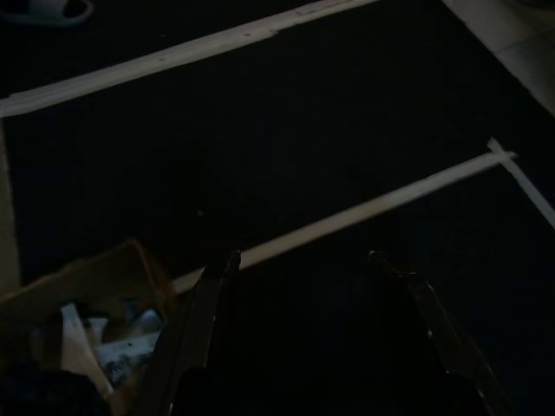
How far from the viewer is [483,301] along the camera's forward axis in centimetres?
66.4

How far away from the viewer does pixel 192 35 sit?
0.897 m

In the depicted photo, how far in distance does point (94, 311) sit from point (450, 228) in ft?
2.239

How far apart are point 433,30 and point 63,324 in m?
1.061

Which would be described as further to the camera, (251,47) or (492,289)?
(251,47)

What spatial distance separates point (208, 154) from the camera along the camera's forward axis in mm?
766

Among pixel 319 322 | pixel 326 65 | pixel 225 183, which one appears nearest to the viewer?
pixel 319 322

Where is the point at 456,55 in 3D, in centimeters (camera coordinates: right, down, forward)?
(45.1, -39.0, 90.9)

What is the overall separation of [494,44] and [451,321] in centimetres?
110.1

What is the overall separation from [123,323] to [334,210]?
0.440 m

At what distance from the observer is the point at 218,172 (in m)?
0.750

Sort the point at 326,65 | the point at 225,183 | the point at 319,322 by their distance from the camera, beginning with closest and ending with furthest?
the point at 319,322 → the point at 225,183 → the point at 326,65

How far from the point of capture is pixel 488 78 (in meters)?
0.883

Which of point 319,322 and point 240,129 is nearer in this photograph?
point 319,322

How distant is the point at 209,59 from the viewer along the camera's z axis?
0.869 m

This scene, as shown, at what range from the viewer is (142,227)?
2.278 ft

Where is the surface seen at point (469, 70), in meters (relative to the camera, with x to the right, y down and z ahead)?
(0.475, -0.346, 0.892)

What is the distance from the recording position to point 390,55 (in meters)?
0.899

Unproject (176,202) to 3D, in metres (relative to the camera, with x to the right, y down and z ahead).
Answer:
(-0.212, -0.010, 0.719)

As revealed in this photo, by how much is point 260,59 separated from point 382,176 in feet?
1.376

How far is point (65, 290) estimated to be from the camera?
0.532 meters

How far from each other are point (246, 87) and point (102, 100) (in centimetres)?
33.0
